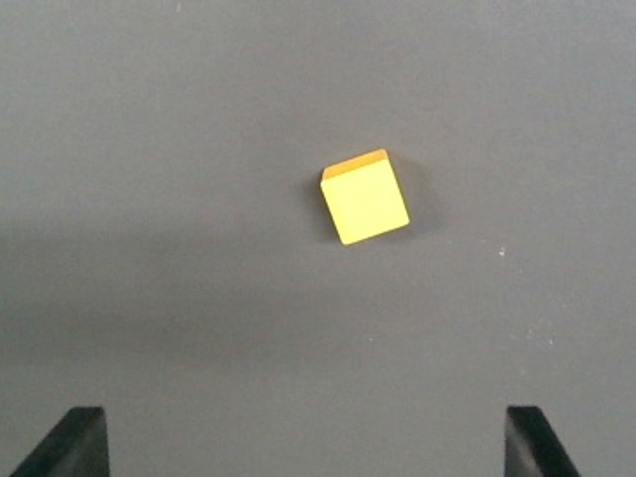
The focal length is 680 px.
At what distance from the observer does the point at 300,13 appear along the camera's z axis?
48.8cm

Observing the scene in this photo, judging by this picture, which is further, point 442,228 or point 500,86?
point 442,228

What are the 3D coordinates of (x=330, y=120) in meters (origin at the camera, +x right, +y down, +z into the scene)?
(0.009, -0.090, 0.509)

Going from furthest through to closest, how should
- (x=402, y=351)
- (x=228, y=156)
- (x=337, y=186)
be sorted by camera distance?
1. (x=402, y=351)
2. (x=228, y=156)
3. (x=337, y=186)

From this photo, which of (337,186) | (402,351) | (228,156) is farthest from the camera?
(402,351)

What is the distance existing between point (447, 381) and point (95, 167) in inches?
13.06

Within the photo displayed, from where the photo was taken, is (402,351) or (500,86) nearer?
(500,86)

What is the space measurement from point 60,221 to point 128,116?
0.103 m

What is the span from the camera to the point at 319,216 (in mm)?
532

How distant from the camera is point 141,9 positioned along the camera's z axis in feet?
1.616

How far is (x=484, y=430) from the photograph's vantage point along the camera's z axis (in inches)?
22.82

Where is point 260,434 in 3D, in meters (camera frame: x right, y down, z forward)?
(-0.049, 0.165, 0.590)

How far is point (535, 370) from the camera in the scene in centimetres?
56.2

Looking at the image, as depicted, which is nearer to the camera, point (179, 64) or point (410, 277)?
point (179, 64)

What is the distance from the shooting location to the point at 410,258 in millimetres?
538

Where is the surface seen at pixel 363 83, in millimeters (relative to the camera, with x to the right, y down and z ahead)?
(34, -116, 500)

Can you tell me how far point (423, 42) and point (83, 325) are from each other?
13.93 inches

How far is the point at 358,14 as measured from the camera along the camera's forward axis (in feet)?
1.595

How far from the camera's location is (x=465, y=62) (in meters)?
0.492

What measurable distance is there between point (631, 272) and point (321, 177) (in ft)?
0.846

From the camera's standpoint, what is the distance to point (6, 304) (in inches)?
22.28

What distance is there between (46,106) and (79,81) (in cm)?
3.3

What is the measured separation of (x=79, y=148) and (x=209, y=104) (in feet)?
0.354
